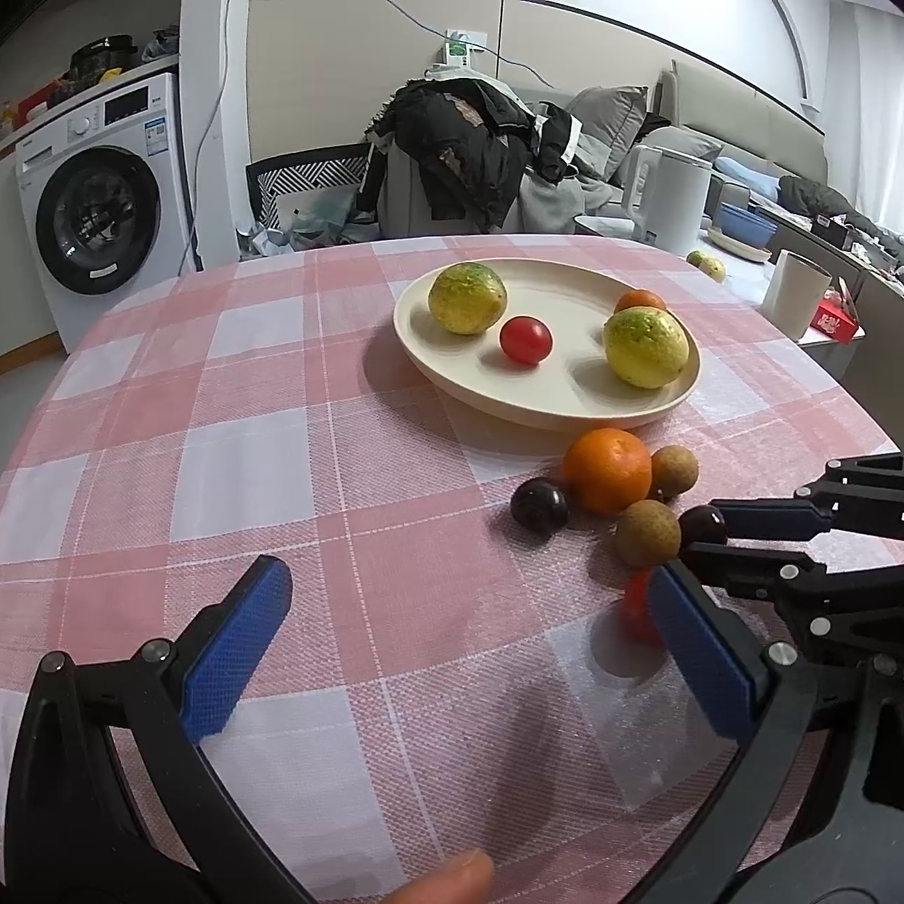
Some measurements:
Operator: In a camera frame with z pointing forward, is the z-offset from the small red tomato at pixel (x=526, y=339) to the white kettle negative or positive? Return JSON.
Robot: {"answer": "positive"}
Operator: Sliding the white kettle away from the small red tomato at pixel (x=526, y=339)? Push it left or right, as the camera sees it? Return JSON.
Robot: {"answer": "right"}
Operator: Would the white kettle survive a crop that discards the right half of the image? Return JSON.
Robot: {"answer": "no"}
Operator: If a level laser beam moves upward across the image from its bottom, which of the small red tomato at pixel (x=526, y=339) or the white kettle does it cross first? Return JSON.
Robot: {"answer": "the small red tomato"}
